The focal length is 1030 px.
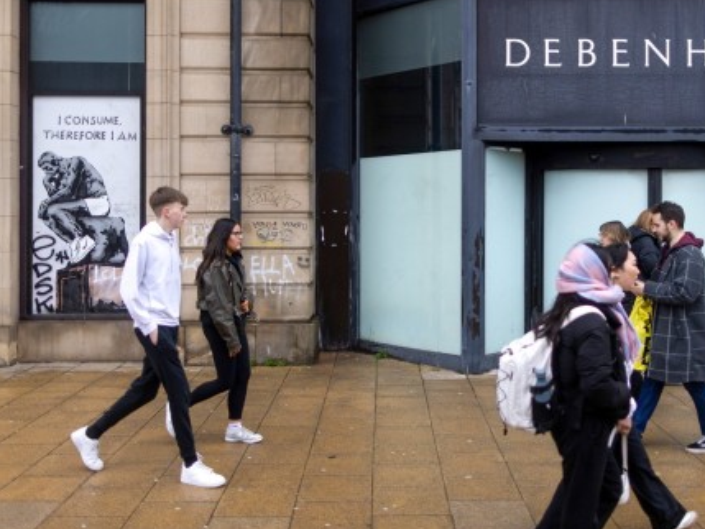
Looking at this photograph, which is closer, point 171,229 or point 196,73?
point 171,229

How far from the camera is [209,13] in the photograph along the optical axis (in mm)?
11344

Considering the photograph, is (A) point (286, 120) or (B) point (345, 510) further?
(A) point (286, 120)

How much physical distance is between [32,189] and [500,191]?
5.17 m

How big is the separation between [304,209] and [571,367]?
23.5ft

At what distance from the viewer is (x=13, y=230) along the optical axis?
1142 centimetres

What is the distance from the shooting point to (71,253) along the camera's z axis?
11.7 metres

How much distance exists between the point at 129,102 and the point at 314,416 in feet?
15.8

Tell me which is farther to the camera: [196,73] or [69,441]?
[196,73]

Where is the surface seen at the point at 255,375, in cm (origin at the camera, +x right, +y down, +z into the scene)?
(-99, 114, 1069)

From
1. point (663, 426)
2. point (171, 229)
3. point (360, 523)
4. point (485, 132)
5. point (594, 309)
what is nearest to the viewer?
point (594, 309)

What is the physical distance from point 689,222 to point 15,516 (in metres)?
7.75

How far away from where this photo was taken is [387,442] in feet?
25.1

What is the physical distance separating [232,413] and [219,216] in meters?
3.98

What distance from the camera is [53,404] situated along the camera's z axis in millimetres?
9254

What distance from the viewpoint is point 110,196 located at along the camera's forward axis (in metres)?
11.6

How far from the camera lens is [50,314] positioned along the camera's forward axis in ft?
38.3

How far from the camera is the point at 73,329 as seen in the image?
37.7 feet

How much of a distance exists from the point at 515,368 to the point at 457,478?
2.31 meters

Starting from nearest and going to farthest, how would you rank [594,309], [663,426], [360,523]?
[594,309], [360,523], [663,426]

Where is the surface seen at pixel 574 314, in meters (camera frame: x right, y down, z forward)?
(0.95, 0.22, 4.36)

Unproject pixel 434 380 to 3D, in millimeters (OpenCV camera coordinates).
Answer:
(830, 1169, 10366)

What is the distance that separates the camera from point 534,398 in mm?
4396
